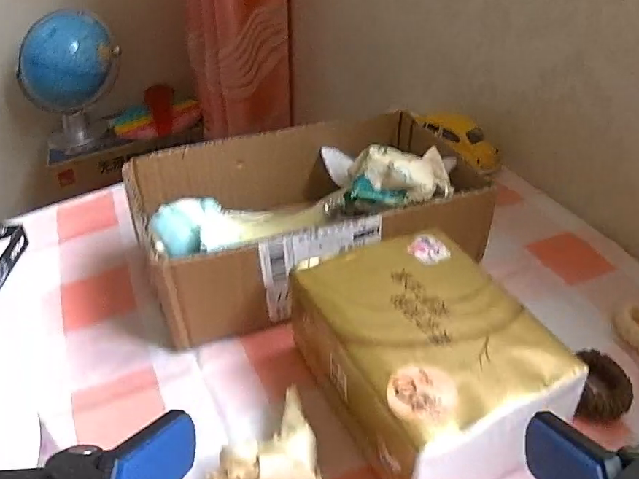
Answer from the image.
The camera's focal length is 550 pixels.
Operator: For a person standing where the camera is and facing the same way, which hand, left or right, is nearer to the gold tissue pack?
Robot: right
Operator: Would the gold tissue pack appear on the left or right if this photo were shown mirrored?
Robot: left
